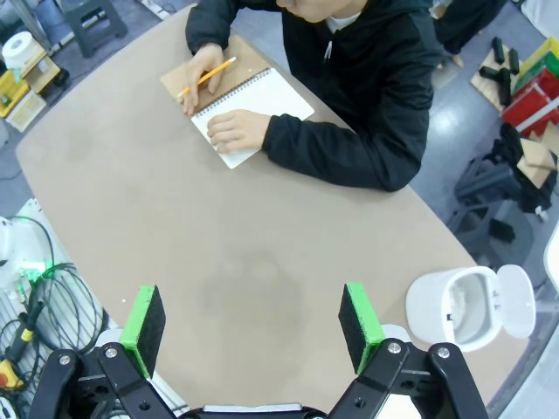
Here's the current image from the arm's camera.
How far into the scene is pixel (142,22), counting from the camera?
Estimated at 165.8 centimeters.
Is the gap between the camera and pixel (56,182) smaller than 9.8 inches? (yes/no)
No.
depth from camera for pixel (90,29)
I'd estimate 161.4 centimeters.
